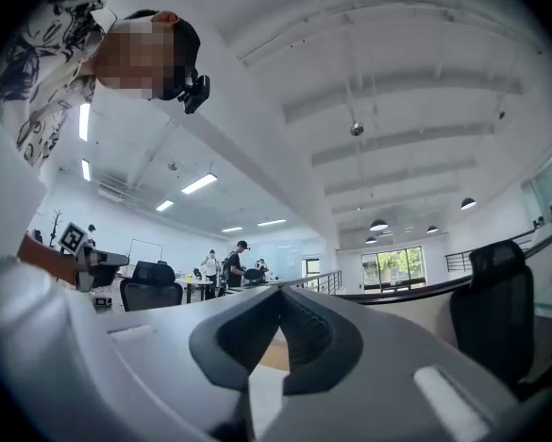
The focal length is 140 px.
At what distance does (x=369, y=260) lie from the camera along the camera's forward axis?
568.6cm

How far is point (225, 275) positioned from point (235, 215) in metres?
4.465

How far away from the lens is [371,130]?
229.7 centimetres

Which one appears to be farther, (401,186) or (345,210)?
(345,210)

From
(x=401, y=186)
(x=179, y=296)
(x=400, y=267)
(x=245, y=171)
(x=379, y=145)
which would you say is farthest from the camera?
(x=400, y=267)

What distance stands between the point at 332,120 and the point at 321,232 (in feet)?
9.360

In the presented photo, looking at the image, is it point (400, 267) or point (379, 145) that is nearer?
point (379, 145)

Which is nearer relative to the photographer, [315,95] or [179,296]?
[179,296]

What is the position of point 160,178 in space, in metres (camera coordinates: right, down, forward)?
(-3.739, -1.333, 3.838)

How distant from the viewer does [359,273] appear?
5703 millimetres

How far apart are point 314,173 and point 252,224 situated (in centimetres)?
396.2

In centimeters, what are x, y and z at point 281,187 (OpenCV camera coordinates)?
(7.2, -43.4, 181.7)

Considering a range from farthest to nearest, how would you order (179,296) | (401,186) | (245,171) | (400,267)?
(400,267) > (401,186) > (245,171) > (179,296)

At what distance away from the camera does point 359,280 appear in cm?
564.8

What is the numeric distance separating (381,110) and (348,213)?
13.397 ft

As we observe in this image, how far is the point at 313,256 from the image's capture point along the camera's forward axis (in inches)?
212.20

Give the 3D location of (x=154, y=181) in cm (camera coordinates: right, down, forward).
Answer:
(-412.5, -129.3, 392.5)

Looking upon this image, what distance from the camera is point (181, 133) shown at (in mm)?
2425

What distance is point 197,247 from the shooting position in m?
6.050

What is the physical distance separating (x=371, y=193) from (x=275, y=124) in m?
3.978

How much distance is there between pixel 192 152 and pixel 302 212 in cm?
292.7

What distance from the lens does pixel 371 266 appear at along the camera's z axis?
5.568 meters

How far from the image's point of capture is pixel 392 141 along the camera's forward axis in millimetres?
2382
